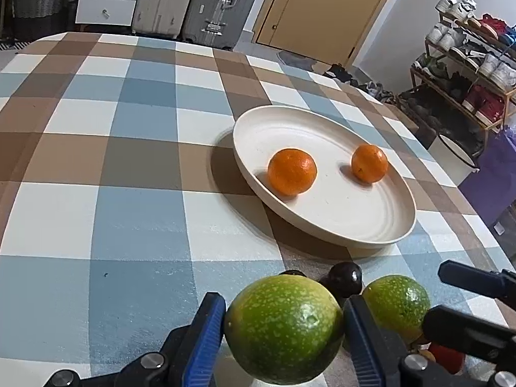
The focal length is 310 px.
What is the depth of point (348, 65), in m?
2.512
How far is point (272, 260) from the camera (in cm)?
21.9
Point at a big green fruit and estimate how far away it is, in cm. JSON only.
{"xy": [284, 330], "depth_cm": 10.3}
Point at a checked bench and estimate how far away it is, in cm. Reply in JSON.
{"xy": [54, 217], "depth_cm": 16.4}
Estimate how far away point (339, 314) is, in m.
0.116
